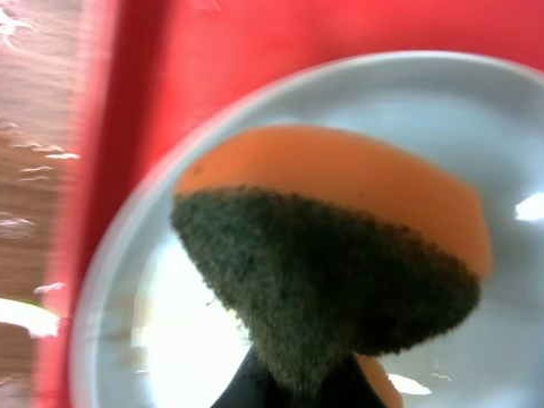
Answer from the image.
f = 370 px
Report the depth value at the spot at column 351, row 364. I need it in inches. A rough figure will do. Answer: Somewhere near 3 in.
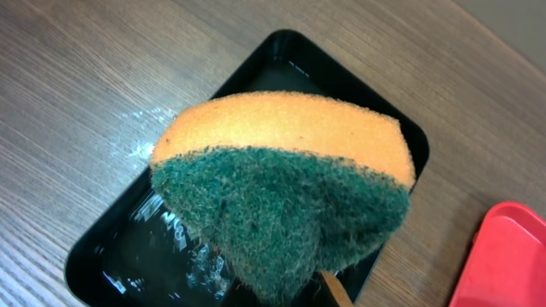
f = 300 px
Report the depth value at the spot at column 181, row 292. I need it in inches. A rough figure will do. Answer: Somewhere near 9 in.
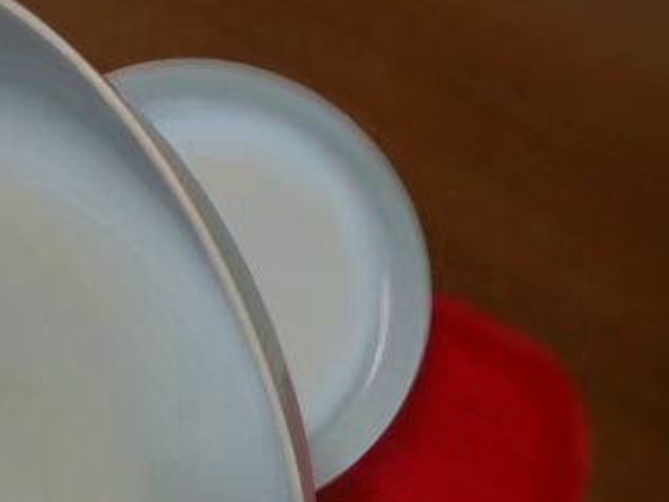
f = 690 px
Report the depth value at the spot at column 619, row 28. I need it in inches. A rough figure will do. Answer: Somewhere near 17 in.
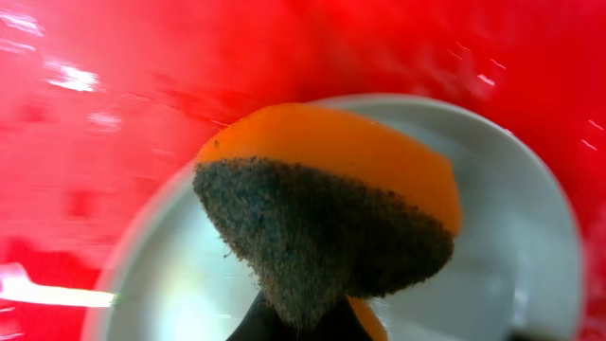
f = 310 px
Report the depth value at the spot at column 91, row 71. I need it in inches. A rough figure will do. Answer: Somewhere near 4 in.
